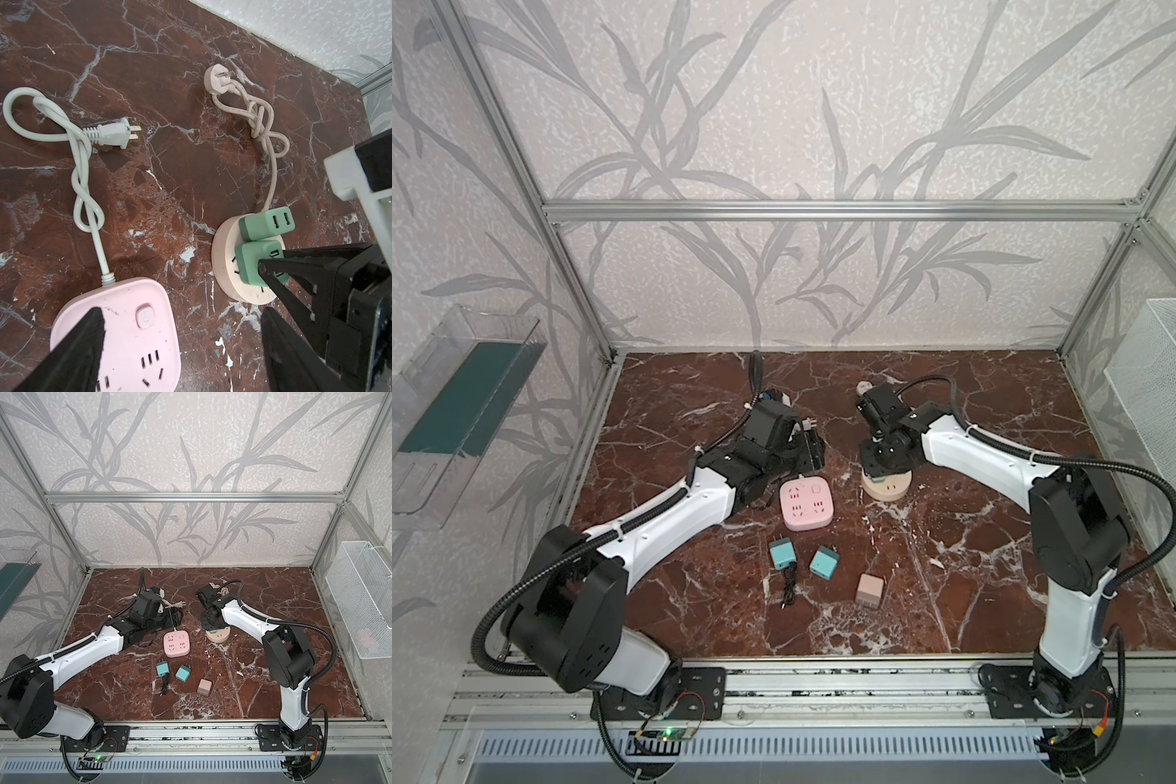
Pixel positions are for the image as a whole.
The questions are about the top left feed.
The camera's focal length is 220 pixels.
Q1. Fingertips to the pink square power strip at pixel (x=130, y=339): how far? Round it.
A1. Close to 0.12 m.

